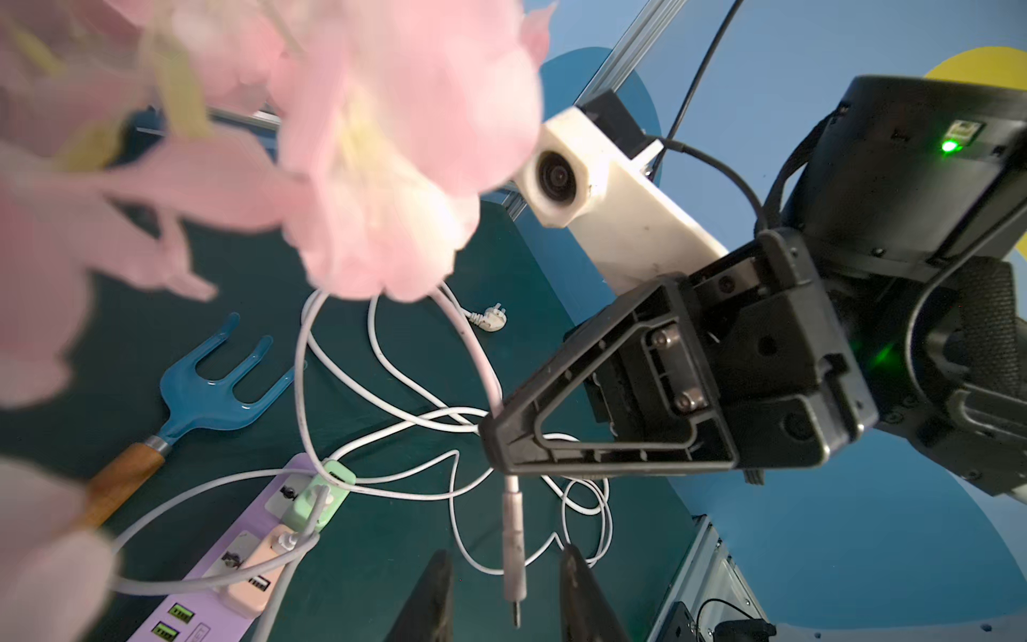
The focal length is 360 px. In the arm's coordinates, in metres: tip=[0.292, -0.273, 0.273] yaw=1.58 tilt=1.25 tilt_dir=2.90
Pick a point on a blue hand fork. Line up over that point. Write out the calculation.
Blue hand fork: at (219, 388)
Where the gripper would land: (289, 628)
Gap right in the image ≈ -0.106 m
Gap up in the image ≈ 0.141 m
Image right, in the arm's axes = (cos(yaw), sin(yaw)) = (cos(1.58), sin(1.58)) = (-0.009, 1.000)
Image up, in the arm's axes = (-sin(yaw), cos(yaw)) = (-1.000, -0.009)
Move = gap right × image right + gap up × image up = -0.106 × (-0.009, 1.000) + 0.141 × (-1.000, -0.009) = (-0.140, -0.107) m
Goal = tip + move = (0.292, -0.273) + (-0.140, -0.107) = (0.152, -0.380) m
Distance to move = √((-0.140)² + (-0.107)²) = 0.176 m
Lined up before the move (within 0.02 m)? 0.176 ≥ 0.02, so no
